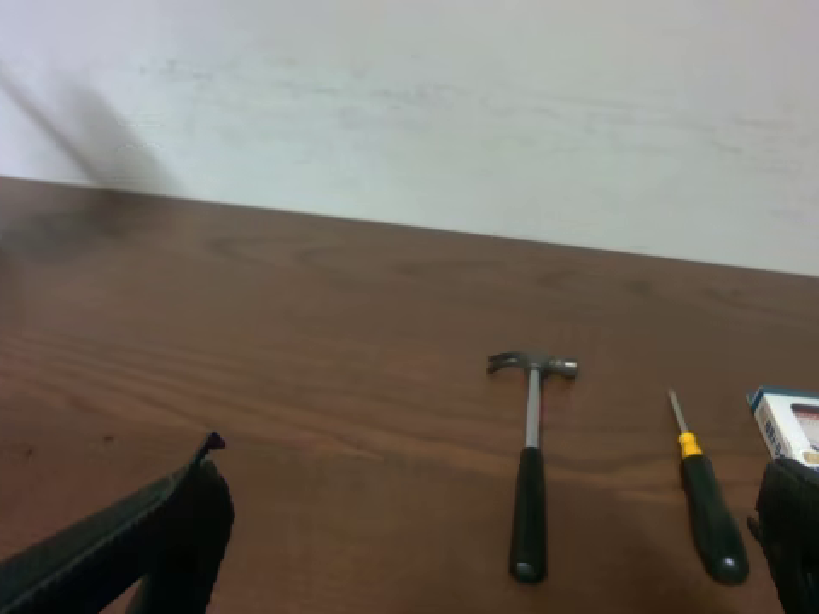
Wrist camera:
To open up the sideways distance to the screwdriver seen at 719,543, should the arm shift left or right as seen by the wrist camera?
=> left
If I nudge the hammer seen at 529,517 closer to the screwdriver seen at 719,543, which way does it travel in the photo, left or right?
=> right
